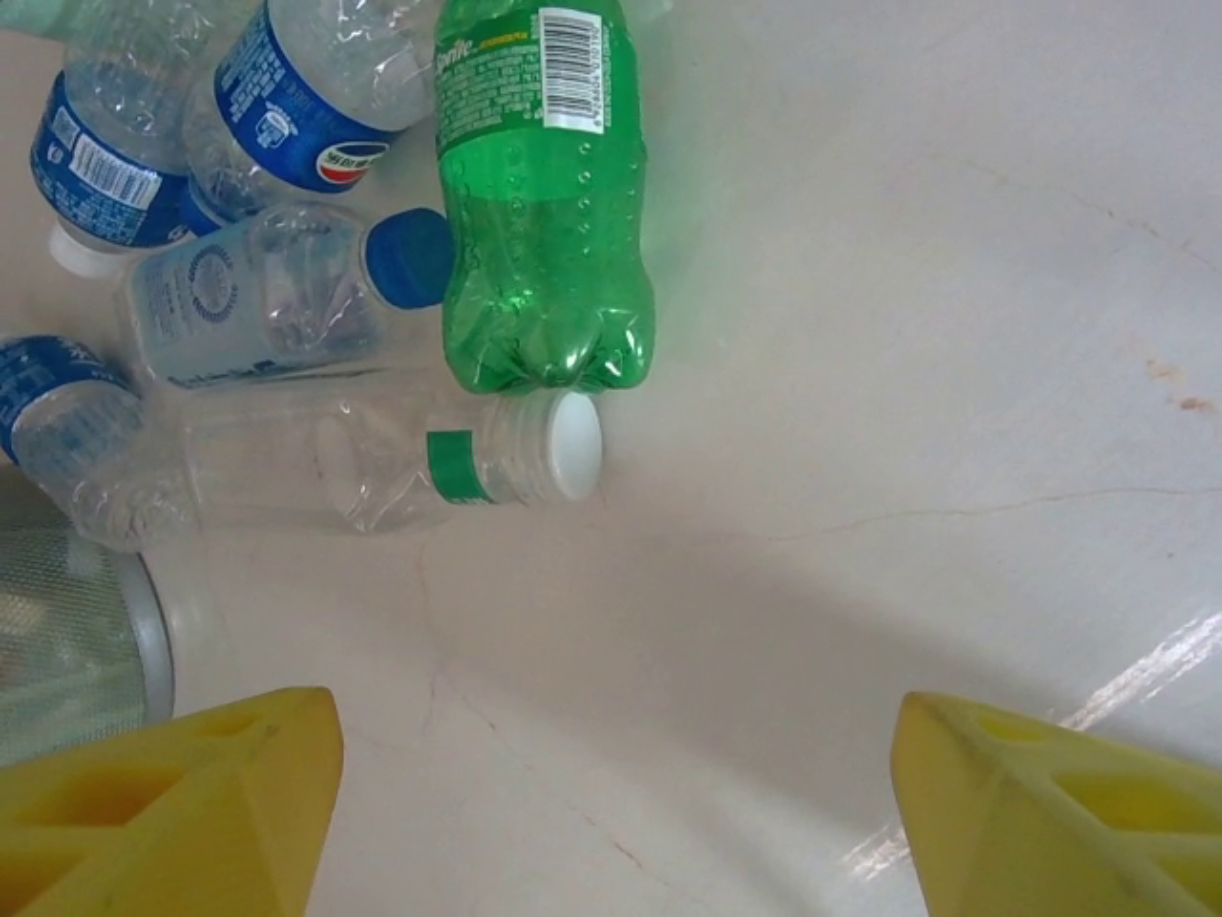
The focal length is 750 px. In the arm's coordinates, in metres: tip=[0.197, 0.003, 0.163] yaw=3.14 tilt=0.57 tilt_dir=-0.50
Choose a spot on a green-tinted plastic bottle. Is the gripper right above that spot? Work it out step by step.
Green-tinted plastic bottle: pixel (541, 144)
Where the gripper would land: (870, 481)
Error right in the picture ≈ -0.077 m
Error up in the picture ≈ 0.093 m
Picture right, in the arm's axes = (cos(yaw), sin(yaw)) = (cos(3.14), sin(3.14)) = (-1.000, 0.002)
Picture up, in the arm's axes = (-sin(yaw), cos(yaw)) = (-0.002, -1.000)
Move = error right × picture right + error up × picture up = -0.077 × (-1.000, 0.002) + 0.093 × (-0.002, -1.000) = (0.077, -0.093) m
Target = tip + move = (0.197, 0.003) + (0.077, -0.093) = (0.274, -0.090) m
Length of the move = √(0.077² + (-0.093)²) = 0.121 m
Lined up (within 0.02 m)? 0.121 ≥ 0.02, so no
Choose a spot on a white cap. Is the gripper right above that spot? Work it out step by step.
White cap: pixel (73, 256)
Where the gripper would land: (870, 481)
Error right in the picture ≈ -0.350 m
Error up in the picture ≈ 0.074 m
Picture right, in the arm's axes = (cos(yaw), sin(yaw)) = (cos(3.14), sin(3.14)) = (-1.000, 0.002)
Picture up, in the arm's axes = (-sin(yaw), cos(yaw)) = (-0.002, -1.000)
Move = error right × picture right + error up × picture up = -0.350 × (-1.000, 0.002) + 0.074 × (-0.002, -1.000) = (0.350, -0.075) m
Target = tip + move = (0.197, 0.003) + (0.350, -0.075) = (0.547, -0.072) m
Length of the move = √(0.350² + (-0.075)²) = 0.358 m
Lined up (within 0.02 m)? 0.358 ≥ 0.02, so no
